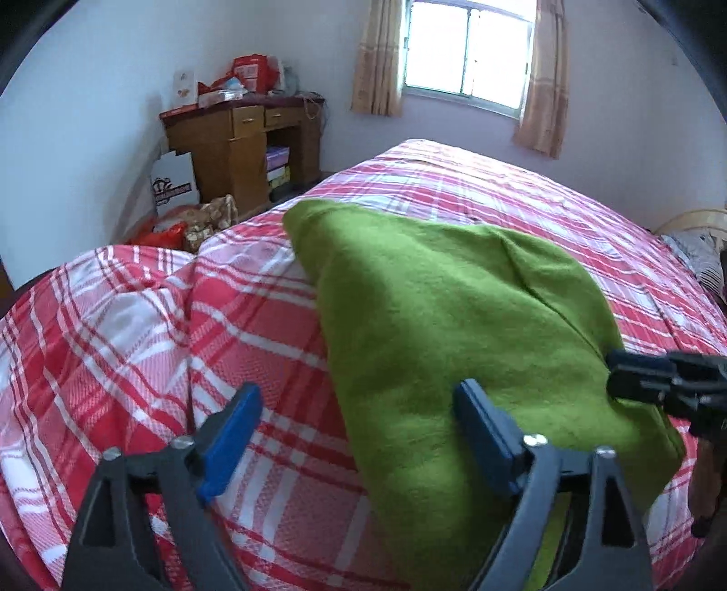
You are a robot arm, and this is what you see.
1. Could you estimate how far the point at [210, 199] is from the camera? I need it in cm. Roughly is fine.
I'd estimate 133 cm.
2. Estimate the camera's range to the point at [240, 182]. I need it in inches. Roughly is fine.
51 in from the camera.
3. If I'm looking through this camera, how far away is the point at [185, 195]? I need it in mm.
Depth: 1268 mm.
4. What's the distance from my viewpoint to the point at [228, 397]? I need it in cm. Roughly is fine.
Maybe 13 cm.
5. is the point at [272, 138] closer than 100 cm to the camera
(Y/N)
N
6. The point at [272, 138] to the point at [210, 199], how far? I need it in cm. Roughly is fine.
Best guess: 72 cm.
